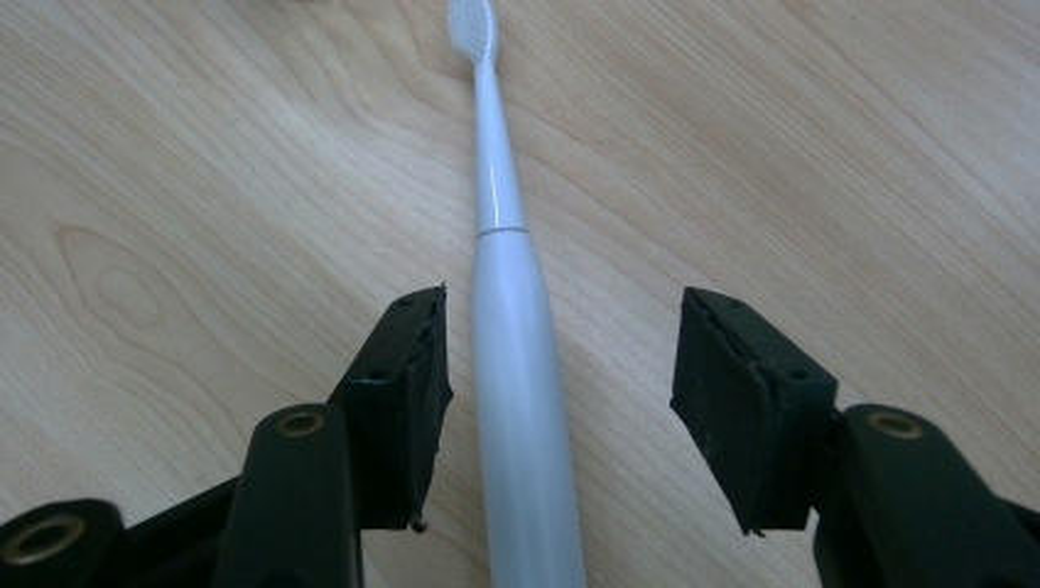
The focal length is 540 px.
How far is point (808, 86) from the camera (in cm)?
18.2
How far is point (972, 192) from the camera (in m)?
0.18
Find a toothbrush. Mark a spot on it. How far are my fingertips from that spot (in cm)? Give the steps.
Where the fingertips would meet: at (561, 324), depth: about 11.2 cm
Toothbrush: at (526, 444), depth: about 13.9 cm
Ahead = object depth - fingertip depth = 13.9 - 11.2 = 2.7 cm
Right of the fingertips: about -0.7 cm
Down from the fingertips: about 3.3 cm
Distance = sqrt(ahead^2 + right^2 + down^2) = sqrt(2.7^2 + (-0.7)^2 + 3.3^2) = 4.3 cm
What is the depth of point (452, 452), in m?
0.16
